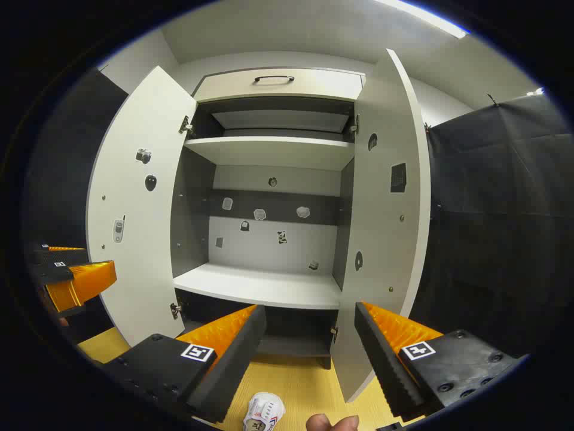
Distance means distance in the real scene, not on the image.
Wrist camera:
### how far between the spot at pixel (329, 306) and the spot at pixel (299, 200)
44.7 centimetres

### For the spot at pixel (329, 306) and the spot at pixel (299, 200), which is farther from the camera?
The spot at pixel (299, 200)

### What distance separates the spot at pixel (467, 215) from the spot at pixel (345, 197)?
67.0 centimetres

